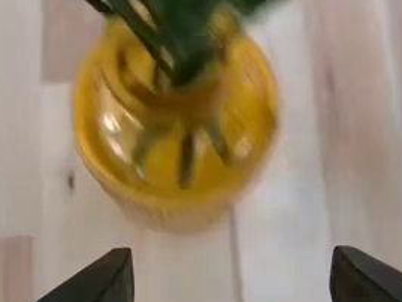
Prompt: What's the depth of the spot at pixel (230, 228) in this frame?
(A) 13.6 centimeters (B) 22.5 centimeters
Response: B

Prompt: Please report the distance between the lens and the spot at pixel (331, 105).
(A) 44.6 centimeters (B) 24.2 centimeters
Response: B

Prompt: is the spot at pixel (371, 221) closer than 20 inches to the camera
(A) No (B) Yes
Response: B

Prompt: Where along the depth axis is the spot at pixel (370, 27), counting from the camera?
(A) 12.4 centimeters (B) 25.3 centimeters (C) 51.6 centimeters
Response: B

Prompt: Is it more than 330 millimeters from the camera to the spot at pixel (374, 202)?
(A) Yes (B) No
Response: B

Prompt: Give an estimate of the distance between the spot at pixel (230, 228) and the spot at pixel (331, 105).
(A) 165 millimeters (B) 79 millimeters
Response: B

